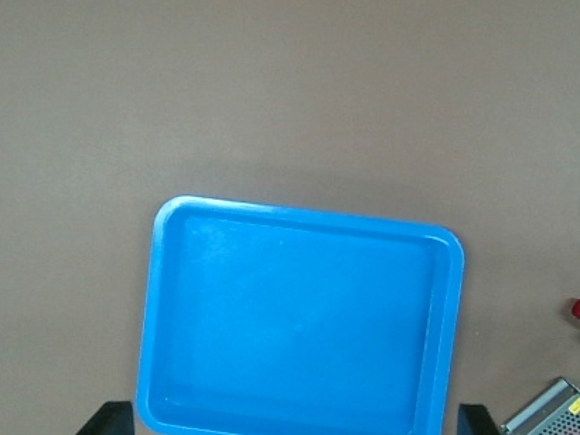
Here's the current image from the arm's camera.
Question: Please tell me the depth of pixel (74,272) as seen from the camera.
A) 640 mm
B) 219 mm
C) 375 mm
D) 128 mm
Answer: A

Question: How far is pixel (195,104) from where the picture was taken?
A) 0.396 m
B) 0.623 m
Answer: B

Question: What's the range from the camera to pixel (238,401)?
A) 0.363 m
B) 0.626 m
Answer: B

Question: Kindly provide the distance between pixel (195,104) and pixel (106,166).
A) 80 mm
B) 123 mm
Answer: B

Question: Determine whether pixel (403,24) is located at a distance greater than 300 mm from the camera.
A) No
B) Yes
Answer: B

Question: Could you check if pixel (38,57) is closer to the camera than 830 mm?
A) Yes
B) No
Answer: A

